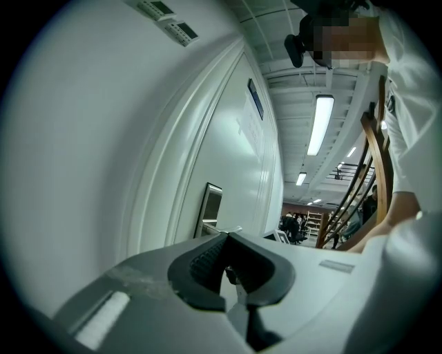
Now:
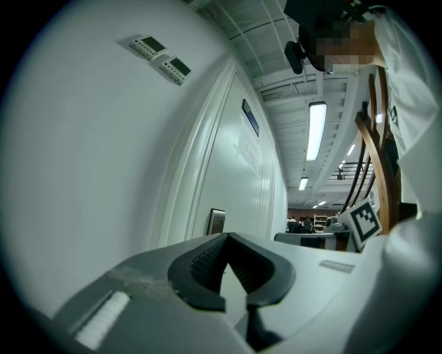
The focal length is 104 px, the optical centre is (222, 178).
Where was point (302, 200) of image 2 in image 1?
[297, 196]
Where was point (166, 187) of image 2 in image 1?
[153, 142]
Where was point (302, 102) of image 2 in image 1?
[309, 94]
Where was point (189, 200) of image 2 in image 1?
[181, 165]
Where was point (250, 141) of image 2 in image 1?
[254, 121]
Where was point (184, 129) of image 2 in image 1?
[183, 85]
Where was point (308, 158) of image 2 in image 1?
[309, 153]
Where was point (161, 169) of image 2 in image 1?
[150, 120]
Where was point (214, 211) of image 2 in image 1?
[210, 187]
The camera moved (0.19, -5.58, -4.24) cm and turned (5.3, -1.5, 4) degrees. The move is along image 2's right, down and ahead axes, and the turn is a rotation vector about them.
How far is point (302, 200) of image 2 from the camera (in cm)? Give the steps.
In image 1: (297, 196)
Lens distortion: too large to triangulate
Estimated depth: about 369.3 cm
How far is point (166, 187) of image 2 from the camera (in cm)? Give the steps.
In image 1: (153, 142)
Lens distortion: too large to triangulate
Estimated depth: about 20.0 cm
